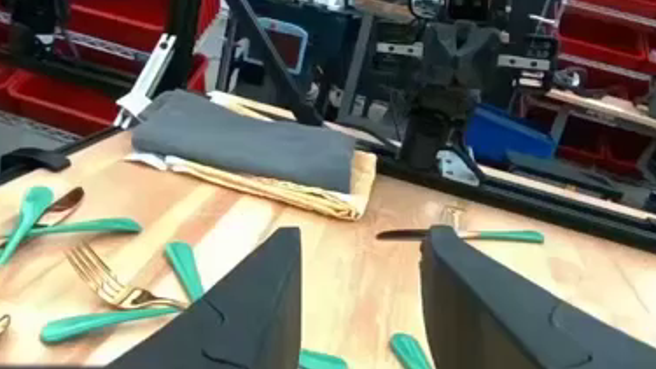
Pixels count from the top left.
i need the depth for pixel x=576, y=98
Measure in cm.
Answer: 315.4
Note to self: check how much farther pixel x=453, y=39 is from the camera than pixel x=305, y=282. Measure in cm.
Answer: 10.0
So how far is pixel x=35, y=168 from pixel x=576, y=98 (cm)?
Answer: 313.2
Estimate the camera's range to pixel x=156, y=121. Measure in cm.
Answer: 66.8
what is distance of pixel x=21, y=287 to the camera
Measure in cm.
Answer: 36.7
